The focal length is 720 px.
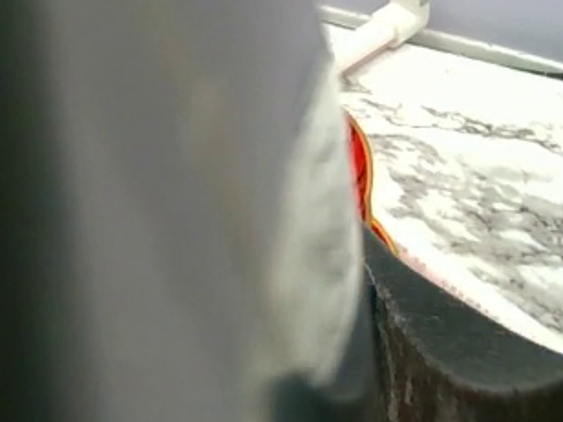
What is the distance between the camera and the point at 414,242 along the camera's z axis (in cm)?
45.0

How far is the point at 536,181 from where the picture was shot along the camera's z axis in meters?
0.49

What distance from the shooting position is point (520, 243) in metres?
0.46

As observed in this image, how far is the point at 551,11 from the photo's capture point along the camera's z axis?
0.56 m

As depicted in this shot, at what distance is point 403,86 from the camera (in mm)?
566

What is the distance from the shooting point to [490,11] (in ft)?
1.92

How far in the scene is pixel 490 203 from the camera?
48.3 centimetres
